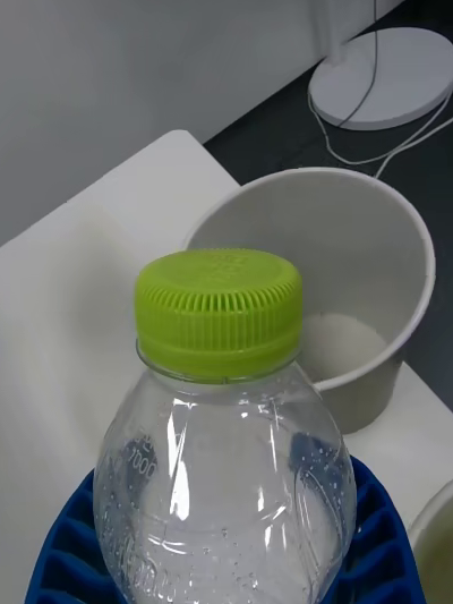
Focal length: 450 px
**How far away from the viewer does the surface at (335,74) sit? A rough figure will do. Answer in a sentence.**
In this image, the depth of the surface at (335,74) is roughly 1.9 meters.

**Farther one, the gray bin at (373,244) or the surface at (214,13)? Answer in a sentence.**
Between the gray bin at (373,244) and the surface at (214,13), the greater distance from the camera belongs to the surface at (214,13).

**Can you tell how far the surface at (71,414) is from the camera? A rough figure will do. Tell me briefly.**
The depth of the surface at (71,414) is 0.6 meters.

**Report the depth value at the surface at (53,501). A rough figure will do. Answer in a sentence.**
The surface at (53,501) appears at a camera distance of 0.6 meters.

